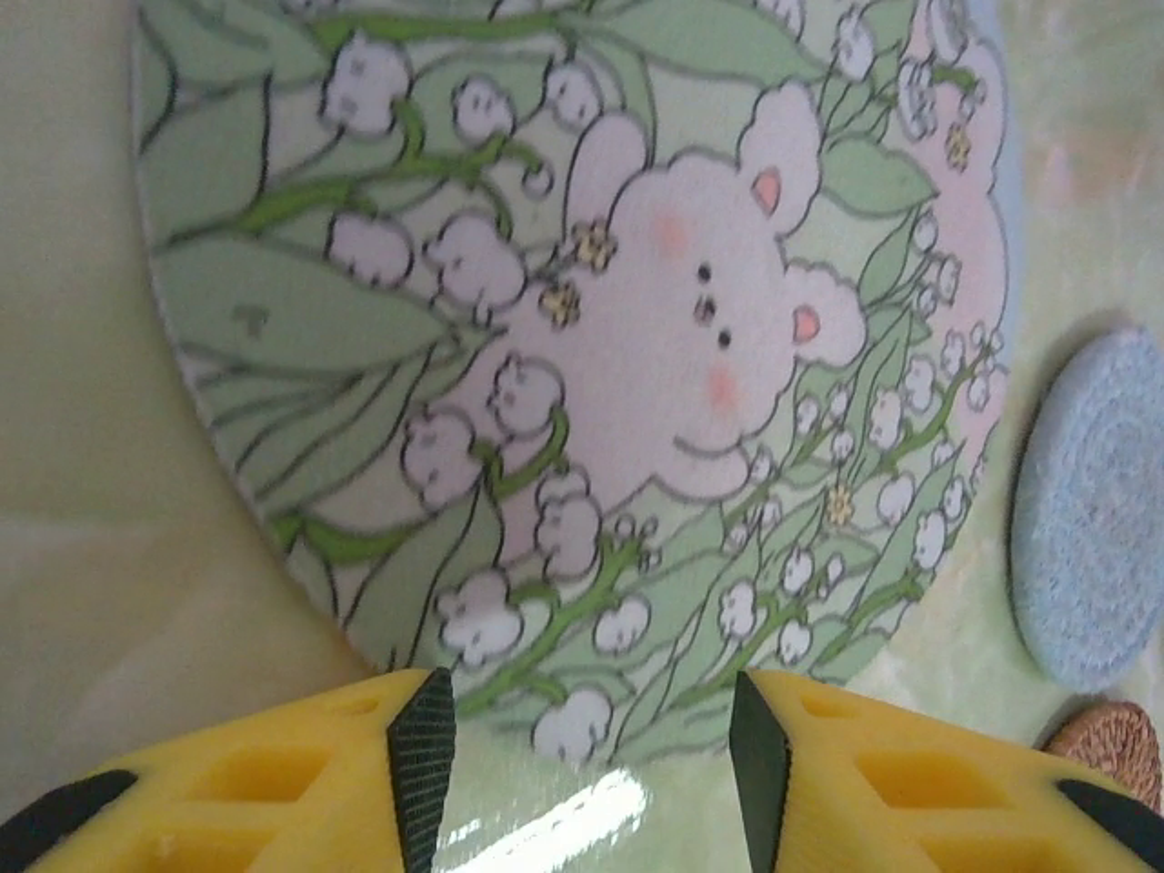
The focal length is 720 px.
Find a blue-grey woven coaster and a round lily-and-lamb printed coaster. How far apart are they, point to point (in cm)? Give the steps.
Blue-grey woven coaster: pixel (1088, 501), depth: about 19.4 cm
Round lily-and-lamb printed coaster: pixel (588, 322), depth: about 10.4 cm
Offset across the image: about 14.2 cm
Depth offset = 19.4 - 10.4 = 9.0 cm
Total distance = sqrt(offset across the image^2 + depth offset^2) = sqrt(14.2^2 + 9.0^2) = 16.8 cm
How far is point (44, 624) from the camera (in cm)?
7.1
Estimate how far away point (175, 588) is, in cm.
7.7
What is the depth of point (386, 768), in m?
0.072
